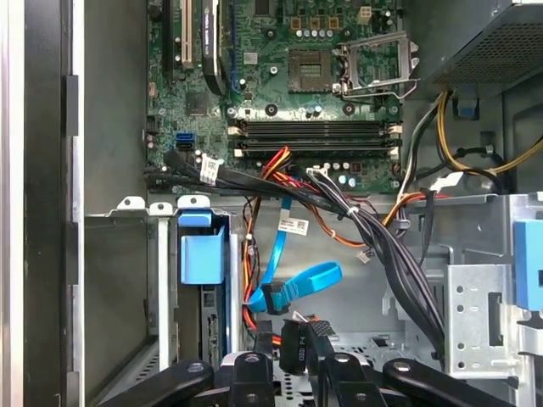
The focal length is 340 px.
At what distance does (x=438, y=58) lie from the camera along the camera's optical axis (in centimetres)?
26.7

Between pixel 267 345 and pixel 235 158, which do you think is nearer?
pixel 267 345

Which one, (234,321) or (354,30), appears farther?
(354,30)

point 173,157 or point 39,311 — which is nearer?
point 39,311

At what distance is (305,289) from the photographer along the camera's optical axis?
0.711 feet

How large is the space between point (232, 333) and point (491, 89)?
317 millimetres

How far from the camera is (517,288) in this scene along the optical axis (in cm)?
17.4

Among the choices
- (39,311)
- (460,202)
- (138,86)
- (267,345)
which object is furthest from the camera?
(138,86)

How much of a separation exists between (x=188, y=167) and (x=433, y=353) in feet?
0.696

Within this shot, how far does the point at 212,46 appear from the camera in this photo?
0.257m

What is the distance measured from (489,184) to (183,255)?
28.8 cm

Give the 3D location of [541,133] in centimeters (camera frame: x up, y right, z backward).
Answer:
(6.4, 23.7, -29.0)

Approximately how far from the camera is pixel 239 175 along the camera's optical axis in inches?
9.80

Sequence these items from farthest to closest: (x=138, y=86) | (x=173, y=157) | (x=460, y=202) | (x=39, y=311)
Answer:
(x=138, y=86) > (x=173, y=157) > (x=460, y=202) > (x=39, y=311)

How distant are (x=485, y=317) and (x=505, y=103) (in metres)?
0.257

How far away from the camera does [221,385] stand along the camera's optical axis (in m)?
0.103

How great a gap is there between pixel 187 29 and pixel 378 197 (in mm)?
243

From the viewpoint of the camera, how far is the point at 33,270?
0.165 meters

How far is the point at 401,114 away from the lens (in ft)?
1.083

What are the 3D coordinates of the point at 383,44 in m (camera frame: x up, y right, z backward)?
(0.158, 0.111, -0.323)

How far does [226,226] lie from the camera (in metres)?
0.195

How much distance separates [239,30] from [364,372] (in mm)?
319

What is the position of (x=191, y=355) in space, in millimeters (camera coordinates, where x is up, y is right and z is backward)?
(-82, -43, -185)
